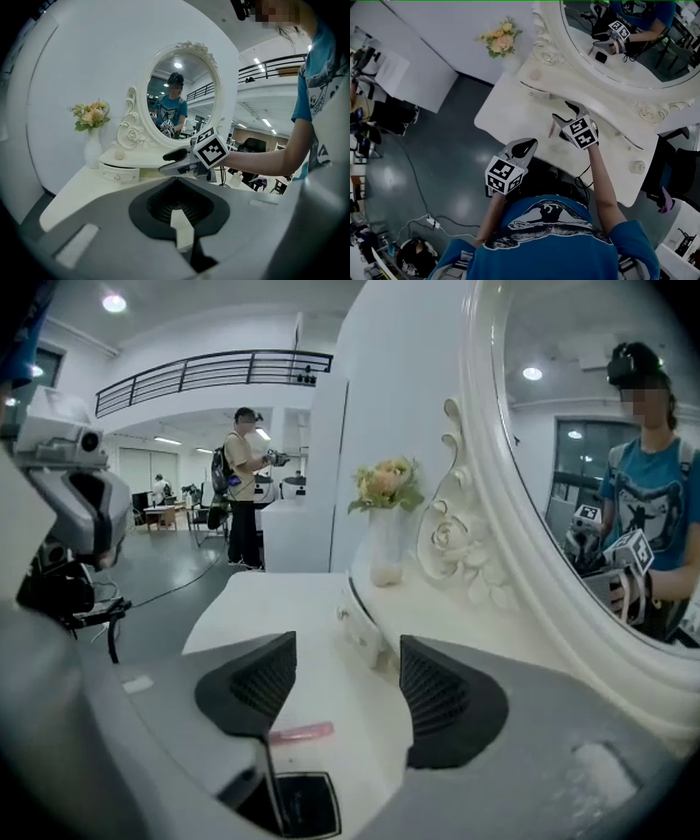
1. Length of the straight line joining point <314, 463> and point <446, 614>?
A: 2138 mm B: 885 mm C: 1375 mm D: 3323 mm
C
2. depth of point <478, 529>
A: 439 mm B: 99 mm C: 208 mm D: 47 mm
C
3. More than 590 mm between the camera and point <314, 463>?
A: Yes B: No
A
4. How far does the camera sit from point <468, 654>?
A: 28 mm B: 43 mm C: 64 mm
C
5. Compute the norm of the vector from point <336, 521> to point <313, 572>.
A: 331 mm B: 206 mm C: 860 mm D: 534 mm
D
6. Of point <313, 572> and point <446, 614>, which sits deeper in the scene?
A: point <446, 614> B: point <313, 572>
B
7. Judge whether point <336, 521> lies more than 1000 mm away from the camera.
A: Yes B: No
A
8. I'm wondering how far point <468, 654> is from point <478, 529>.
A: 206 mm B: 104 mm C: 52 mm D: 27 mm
A
